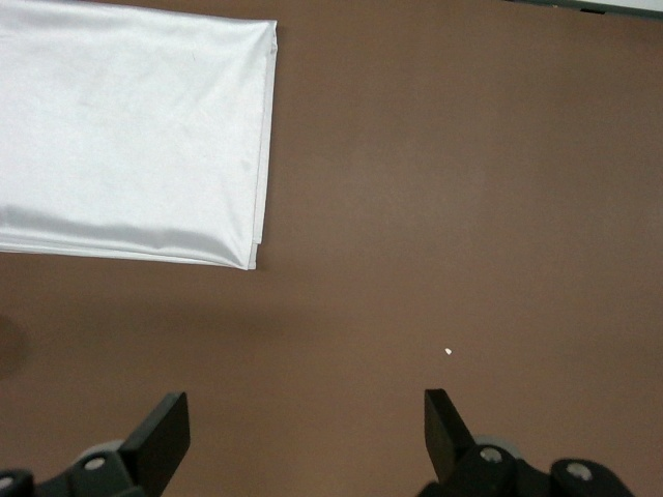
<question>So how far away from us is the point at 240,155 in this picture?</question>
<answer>I'd estimate 57.0 cm.</answer>
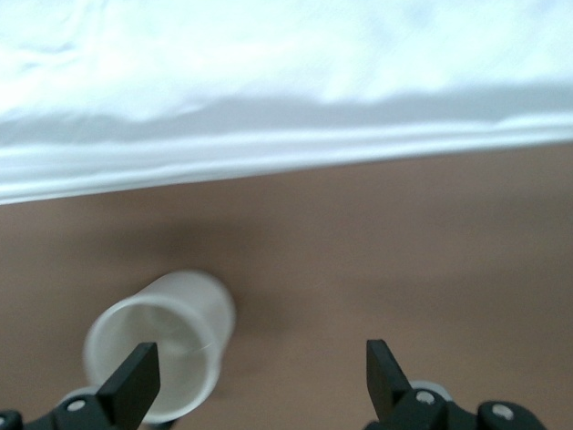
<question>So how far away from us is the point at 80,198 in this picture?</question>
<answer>I'd estimate 32.1 cm.</answer>
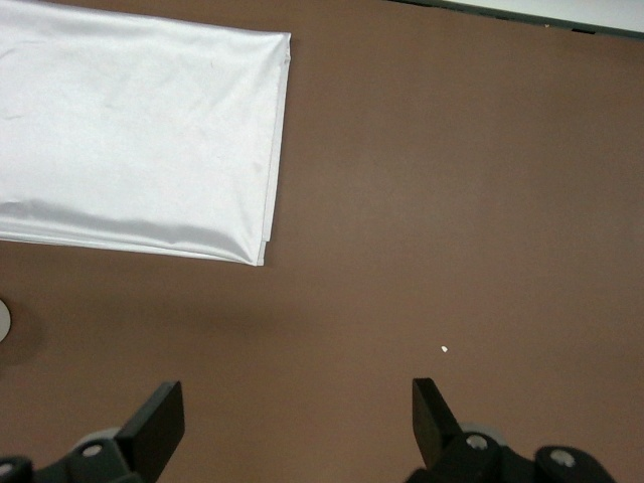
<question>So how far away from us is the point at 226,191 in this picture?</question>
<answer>I'd estimate 58.9 cm.</answer>
